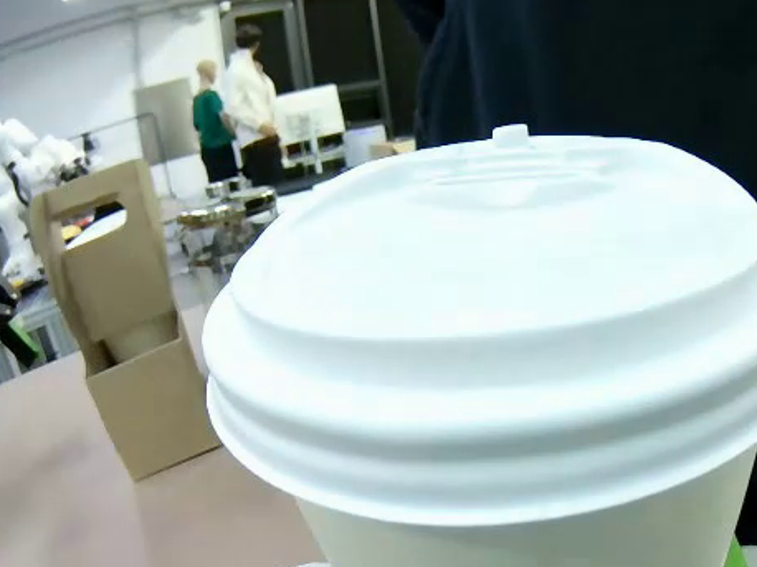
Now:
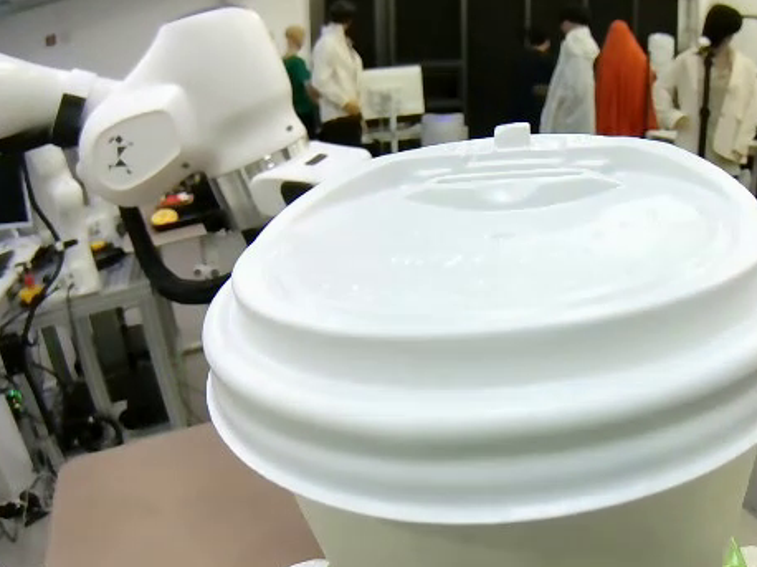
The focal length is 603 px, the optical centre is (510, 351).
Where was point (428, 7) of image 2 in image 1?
[340, 30]
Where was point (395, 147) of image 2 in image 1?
[321, 168]
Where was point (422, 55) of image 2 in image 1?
[338, 78]
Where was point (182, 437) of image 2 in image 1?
[19, 380]
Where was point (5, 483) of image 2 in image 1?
out of view
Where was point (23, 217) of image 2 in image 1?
out of view
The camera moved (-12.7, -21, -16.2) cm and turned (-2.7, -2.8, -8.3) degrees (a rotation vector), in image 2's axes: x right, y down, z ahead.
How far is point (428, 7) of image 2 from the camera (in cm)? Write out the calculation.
Match in image 1: (340, 30)
Lens distortion: too large to triangulate
Estimated depth ≈ 562.5 cm
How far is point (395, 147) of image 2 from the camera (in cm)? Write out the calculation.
Match in image 1: (321, 168)
Lens distortion: too large to triangulate
Estimated depth ≈ 497.1 cm
